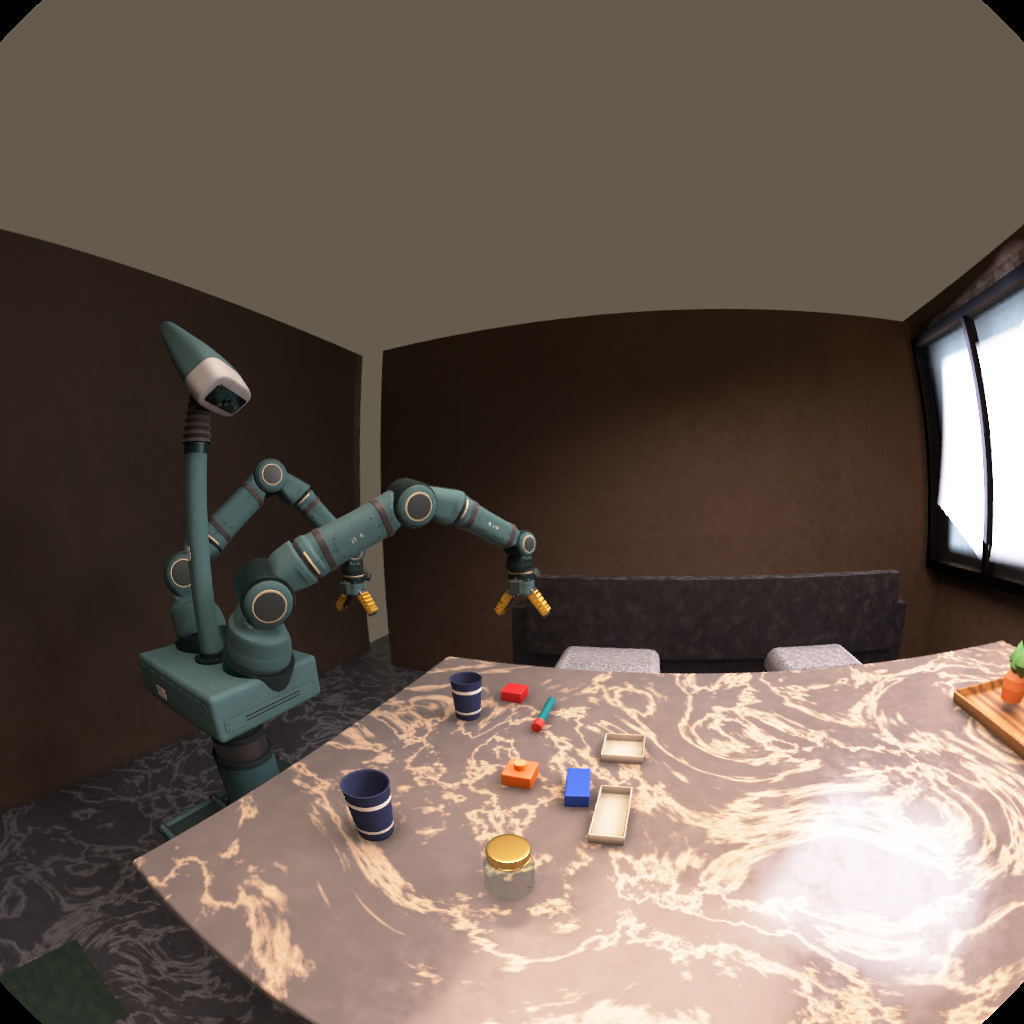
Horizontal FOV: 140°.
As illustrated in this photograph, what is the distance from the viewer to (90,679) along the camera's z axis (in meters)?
1.138

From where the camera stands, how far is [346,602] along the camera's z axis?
1225mm

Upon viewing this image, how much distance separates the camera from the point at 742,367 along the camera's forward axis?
2179 millimetres

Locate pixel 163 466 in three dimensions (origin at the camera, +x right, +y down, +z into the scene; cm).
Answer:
(-182.8, -23.9, 165.7)

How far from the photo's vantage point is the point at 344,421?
3.123m

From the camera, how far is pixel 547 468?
2598 mm

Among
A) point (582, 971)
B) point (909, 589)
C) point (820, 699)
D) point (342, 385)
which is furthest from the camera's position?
point (342, 385)

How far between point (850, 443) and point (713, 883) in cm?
257.8

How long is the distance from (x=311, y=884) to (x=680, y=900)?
0.526m

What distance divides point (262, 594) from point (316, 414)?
252.0cm

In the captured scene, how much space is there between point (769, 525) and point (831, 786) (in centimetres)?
195.4

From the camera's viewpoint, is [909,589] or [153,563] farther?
[909,589]

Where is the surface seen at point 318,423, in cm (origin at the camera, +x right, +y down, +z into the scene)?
(-143.6, -65.7, 283.9)

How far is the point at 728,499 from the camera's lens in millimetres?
2250

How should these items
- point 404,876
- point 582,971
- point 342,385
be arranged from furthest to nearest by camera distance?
point 342,385 > point 404,876 > point 582,971

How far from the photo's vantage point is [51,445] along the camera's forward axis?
102.4 centimetres

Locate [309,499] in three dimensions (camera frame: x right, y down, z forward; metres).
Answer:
(-0.582, -0.036, 1.108)

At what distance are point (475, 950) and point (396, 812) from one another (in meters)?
0.326

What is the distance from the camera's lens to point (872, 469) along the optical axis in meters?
1.920

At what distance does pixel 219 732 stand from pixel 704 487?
247.1 centimetres

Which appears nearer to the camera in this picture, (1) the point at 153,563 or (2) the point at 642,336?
(1) the point at 153,563

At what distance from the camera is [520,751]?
81.7cm

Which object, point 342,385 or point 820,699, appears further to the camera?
point 342,385
